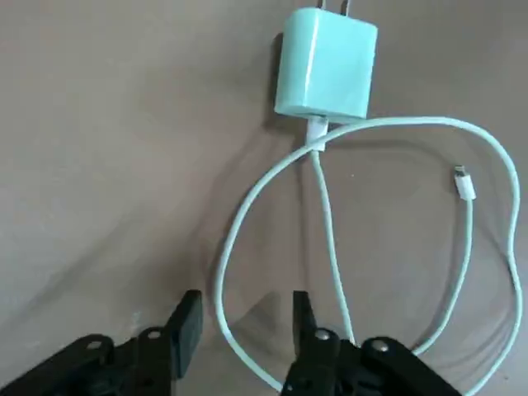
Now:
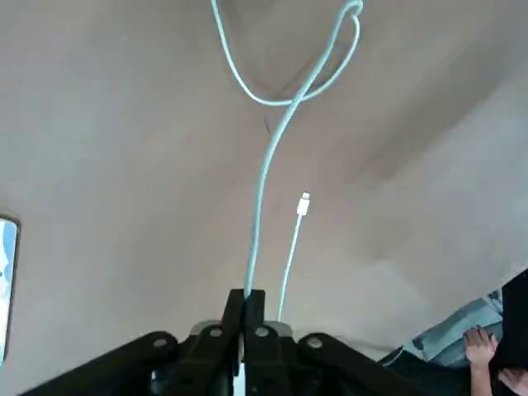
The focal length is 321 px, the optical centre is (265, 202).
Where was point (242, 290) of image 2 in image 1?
on the gripper
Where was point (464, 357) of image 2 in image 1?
out of view
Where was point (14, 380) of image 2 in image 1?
out of view
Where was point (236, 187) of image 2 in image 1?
out of view
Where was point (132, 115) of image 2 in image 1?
out of view
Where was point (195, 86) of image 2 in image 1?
[260, 386]
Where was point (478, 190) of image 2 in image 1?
out of view
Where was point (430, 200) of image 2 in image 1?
out of view
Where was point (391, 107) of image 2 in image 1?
out of view
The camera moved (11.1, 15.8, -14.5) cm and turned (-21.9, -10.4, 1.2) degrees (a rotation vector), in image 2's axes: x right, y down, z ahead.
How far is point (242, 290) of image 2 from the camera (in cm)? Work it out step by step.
In image 1: it moves with the camera, so can't triangulate
Depth by eye ~ 14.9 cm
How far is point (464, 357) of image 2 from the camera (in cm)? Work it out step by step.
In image 1: out of view, so can't triangulate
Depth by eye ~ 123.1 cm
